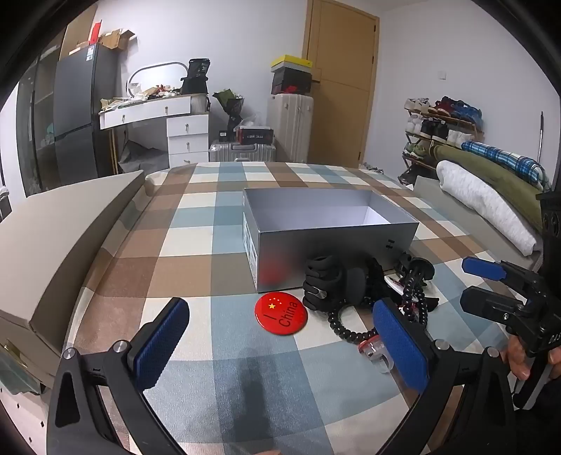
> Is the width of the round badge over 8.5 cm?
no
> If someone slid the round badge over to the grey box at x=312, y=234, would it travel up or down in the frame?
up
